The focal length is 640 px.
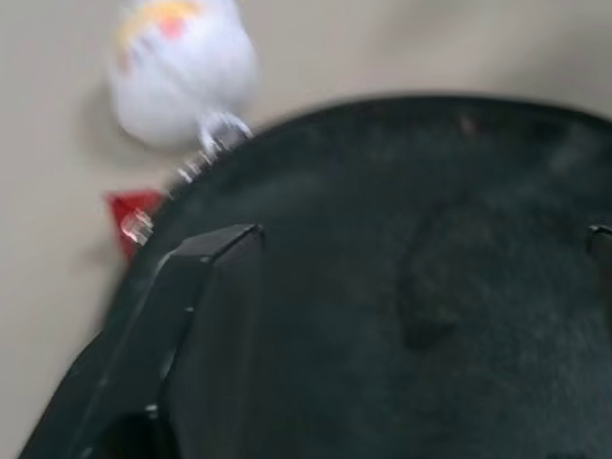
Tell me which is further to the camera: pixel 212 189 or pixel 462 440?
pixel 212 189

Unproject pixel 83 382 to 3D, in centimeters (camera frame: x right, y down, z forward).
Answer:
(-2.1, 1.5, 6.6)

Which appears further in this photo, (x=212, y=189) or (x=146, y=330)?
(x=212, y=189)

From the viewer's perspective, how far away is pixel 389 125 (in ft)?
0.76

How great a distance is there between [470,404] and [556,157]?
8.9 centimetres

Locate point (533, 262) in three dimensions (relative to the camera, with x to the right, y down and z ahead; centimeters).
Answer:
(6.8, 1.0, 18.7)

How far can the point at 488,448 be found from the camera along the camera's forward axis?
0.523 feet

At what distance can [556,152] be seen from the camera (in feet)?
0.68

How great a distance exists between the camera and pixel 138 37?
257 mm

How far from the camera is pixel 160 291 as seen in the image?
7.5cm

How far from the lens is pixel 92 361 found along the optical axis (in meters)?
0.07

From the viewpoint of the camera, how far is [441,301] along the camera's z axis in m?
0.19

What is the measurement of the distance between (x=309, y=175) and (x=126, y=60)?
0.09 m

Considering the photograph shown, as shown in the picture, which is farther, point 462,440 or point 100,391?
point 462,440

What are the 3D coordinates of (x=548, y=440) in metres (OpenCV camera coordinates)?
(0.060, 0.052, 0.157)

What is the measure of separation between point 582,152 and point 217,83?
14.2 centimetres

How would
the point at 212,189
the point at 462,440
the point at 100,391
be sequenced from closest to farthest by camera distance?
the point at 100,391, the point at 462,440, the point at 212,189

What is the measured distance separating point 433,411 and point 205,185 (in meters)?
0.11

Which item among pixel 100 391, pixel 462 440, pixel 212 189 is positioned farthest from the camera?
pixel 212 189

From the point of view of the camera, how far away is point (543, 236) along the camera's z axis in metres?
0.19

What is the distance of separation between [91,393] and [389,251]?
146 millimetres

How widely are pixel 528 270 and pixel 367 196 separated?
2.35 inches

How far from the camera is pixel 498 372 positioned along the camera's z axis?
17.0cm
